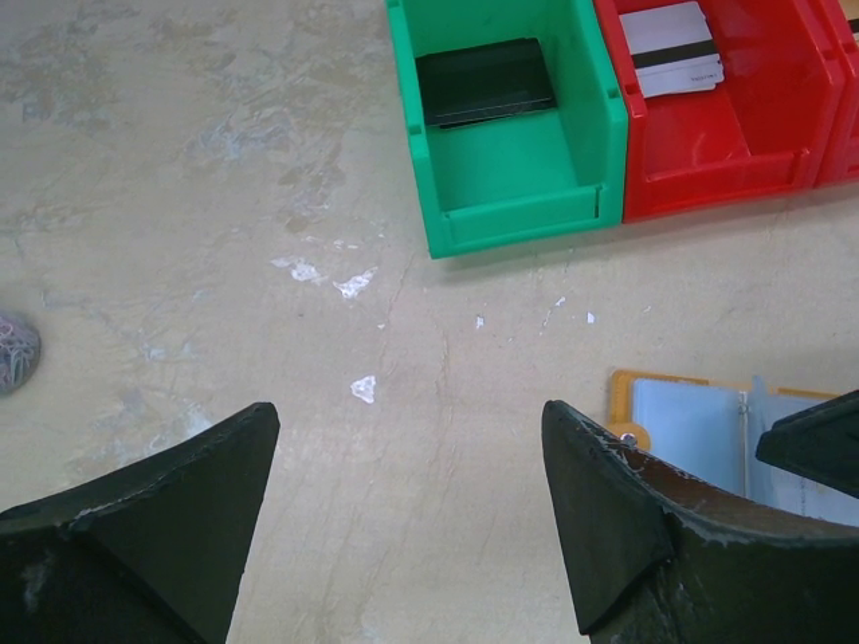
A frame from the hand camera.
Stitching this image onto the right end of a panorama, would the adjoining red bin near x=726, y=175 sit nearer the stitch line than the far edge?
No
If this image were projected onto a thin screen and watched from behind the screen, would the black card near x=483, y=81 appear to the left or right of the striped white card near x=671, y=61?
Right
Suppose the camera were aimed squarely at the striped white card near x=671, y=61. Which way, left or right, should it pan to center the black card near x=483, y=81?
Left
